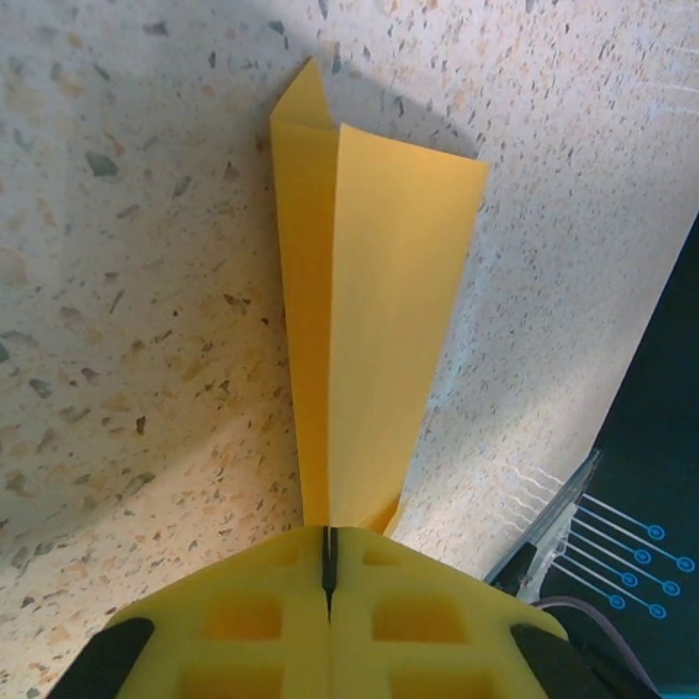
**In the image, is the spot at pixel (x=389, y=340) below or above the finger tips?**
above

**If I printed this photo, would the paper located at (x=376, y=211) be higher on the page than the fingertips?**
yes

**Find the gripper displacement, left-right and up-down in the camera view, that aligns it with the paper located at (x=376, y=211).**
right 0.8 cm, up 4.6 cm

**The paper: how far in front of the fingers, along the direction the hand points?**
4.5 cm

